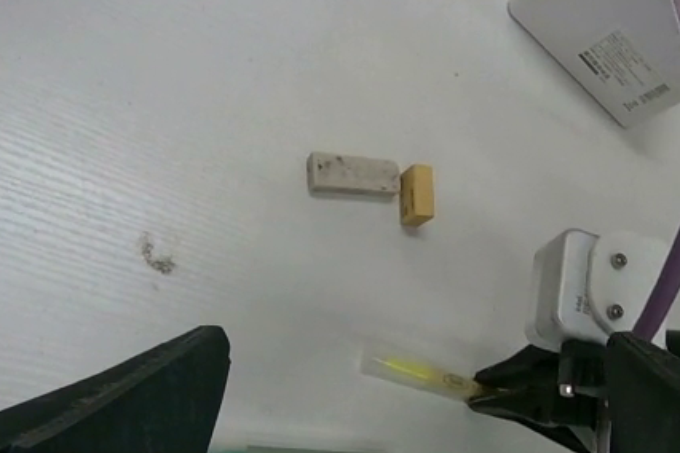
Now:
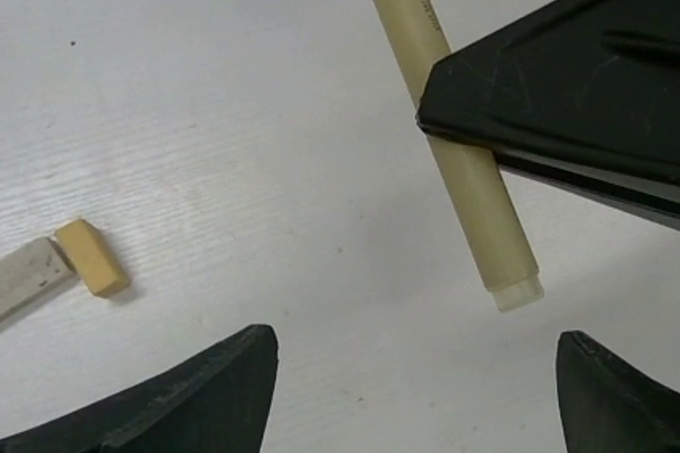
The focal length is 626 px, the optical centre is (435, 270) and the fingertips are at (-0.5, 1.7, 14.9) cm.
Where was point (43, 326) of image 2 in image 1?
[358, 215]
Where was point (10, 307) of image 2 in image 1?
[357, 187]
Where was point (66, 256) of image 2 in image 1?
[406, 181]
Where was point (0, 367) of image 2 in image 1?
[320, 220]
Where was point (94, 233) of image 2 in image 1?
[432, 181]
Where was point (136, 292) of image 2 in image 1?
[419, 233]
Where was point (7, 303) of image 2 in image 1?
[357, 184]
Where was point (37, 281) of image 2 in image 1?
[381, 184]
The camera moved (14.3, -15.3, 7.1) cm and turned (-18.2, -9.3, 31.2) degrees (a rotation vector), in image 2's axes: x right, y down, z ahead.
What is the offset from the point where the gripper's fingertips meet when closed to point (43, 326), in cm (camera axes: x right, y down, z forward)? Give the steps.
Match in image 1: (358, 215)
Lens distortion: small
Without the rotation = (358, 215) rotated by (18.2, 9.3, -31.2) degrees = (380, 38)
Parallax in x = 380 - 43 = 337 px
Pixels from centre = 380 - 435 = -55 px
Depth = (focal length × move right - pixels from centre × move ahead) / parallax = (626 × 14.3 - (-55) × 7.1) / 337 = (8951.8 - (-390.5)) / 337 = 9342.3 / 337 = 27.7 cm
Right of the camera ≈ -17.6 cm
Down from the camera ≈ 2.5 cm
From the fingertips = (right, down, depth) - fingertips = (-17.6, 2.5, 27.7) - (-0.5, 1.7, 14.9) = (-17.1, 0.8, 12.8) cm
Between the fingers? no
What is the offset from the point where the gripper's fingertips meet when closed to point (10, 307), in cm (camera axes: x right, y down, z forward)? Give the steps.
Match in image 1: (357, 187)
Lens distortion: small
Without the rotation = (357, 187) rotated by (18.2, 9.3, -31.2) degrees = (363, 12)
Parallax in x = 363 - 10 = 353 px
Pixels from centre = 363 - 435 = -72 px
Depth = (focal length × move right - pixels from centre × move ahead) / parallax = (626 × 14.3 - (-72) × 7.1) / 353 = (8951.8 - (-511.2)) / 353 = 9463 / 353 = 26.8 cm
Right of the camera ≈ -18.5 cm
Down from the camera ≈ 1.6 cm
From the fingertips = (right, down, depth) - fingertips = (-18.5, 1.6, 26.8) - (-0.5, 1.7, 14.9) = (-18.0, -0.1, 11.9) cm
Between the fingers? no
